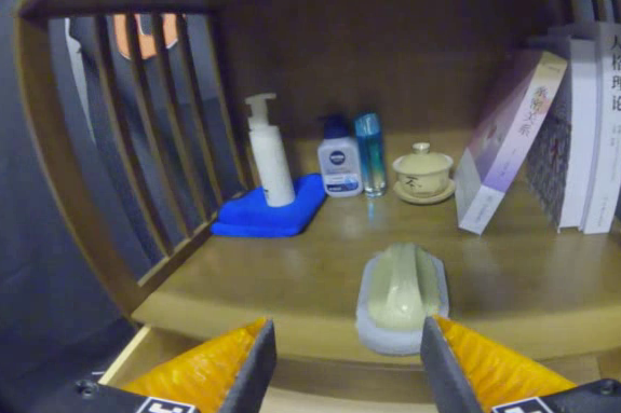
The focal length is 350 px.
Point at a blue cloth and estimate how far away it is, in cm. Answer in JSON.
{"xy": [247, 220], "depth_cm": 45.7}
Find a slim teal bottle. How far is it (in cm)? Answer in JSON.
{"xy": [367, 123], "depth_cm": 47.1}
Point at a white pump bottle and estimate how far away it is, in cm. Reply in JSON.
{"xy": [267, 145], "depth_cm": 47.5}
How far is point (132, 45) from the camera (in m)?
0.32
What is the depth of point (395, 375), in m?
0.33
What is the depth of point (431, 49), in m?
0.44
